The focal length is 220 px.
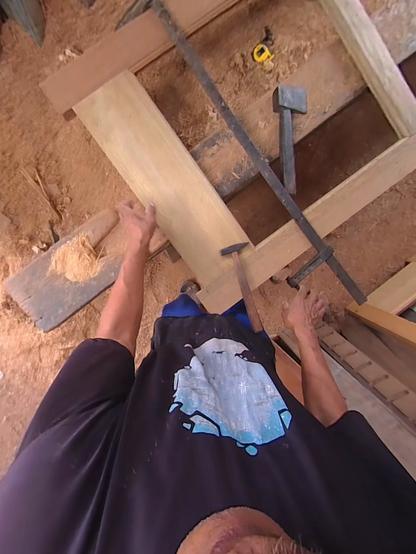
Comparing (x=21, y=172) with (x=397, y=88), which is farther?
(x=21, y=172)

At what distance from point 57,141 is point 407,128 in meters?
1.270

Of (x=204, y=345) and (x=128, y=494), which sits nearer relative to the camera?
(x=128, y=494)

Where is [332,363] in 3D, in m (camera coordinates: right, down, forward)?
(0.573, 0.400, 1.019)

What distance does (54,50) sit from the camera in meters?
0.775

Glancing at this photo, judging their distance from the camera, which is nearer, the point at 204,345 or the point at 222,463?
the point at 222,463

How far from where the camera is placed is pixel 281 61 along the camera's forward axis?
0.824 metres

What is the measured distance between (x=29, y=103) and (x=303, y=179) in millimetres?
1416

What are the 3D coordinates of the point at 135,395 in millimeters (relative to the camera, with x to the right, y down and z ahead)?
(-89, 145, 270)

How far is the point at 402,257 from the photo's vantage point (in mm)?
1449

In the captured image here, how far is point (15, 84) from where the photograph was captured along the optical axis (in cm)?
78.6

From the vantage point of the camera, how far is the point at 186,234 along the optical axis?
25.69 inches

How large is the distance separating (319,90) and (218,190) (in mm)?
449

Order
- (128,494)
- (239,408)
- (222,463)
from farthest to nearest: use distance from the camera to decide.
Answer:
1. (239,408)
2. (222,463)
3. (128,494)

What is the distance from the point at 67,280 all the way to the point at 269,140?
29.22 inches

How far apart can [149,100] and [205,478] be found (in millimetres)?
822

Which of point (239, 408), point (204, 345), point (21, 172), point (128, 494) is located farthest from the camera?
point (21, 172)

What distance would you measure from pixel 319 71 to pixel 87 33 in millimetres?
796

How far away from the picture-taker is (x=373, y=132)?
1153 mm

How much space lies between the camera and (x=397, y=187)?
135.1cm

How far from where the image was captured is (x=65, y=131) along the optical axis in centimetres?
88.1

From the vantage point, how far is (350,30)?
26.41 inches

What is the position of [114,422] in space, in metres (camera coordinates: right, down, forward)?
(-0.093, 0.145, 0.221)
